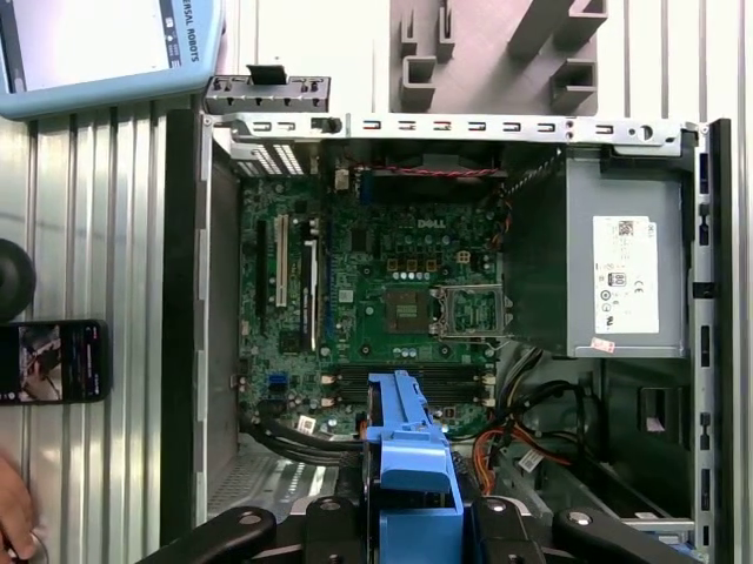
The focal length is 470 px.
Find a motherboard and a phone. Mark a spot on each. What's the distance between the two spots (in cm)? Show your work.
Motherboard: at (361, 282), depth ~ 44.4 cm
Phone: at (53, 361), depth ~ 44.1 cm
Gap in the image plane ~ 30.5 cm
Depth gap = 44.4 - 44.1 = 0.3 cm
Total distance = sqrt(gap in the image plane**2 + depth gap**2) = sqrt(30.5**2 + 0.3**2) = 30.5 cm
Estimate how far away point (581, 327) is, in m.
0.30
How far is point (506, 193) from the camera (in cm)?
43.7
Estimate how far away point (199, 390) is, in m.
0.29
